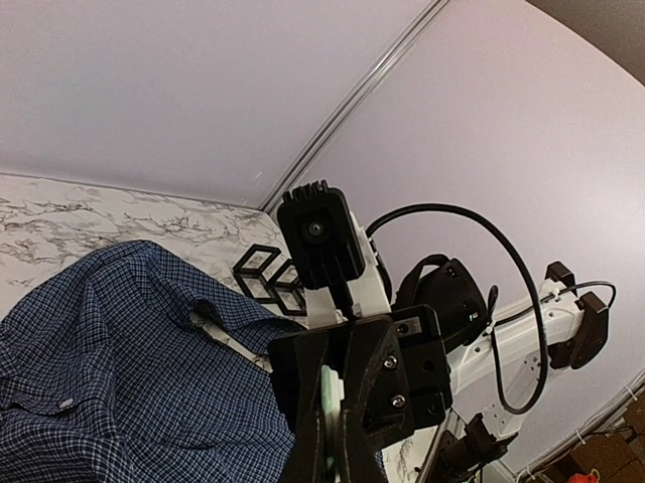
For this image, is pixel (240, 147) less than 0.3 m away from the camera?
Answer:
no
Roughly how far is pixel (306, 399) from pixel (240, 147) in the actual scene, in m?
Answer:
0.703 m
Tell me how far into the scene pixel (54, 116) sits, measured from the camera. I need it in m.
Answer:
0.374 m
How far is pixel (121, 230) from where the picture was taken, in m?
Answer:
0.465 m
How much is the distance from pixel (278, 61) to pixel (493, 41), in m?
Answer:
0.550 m
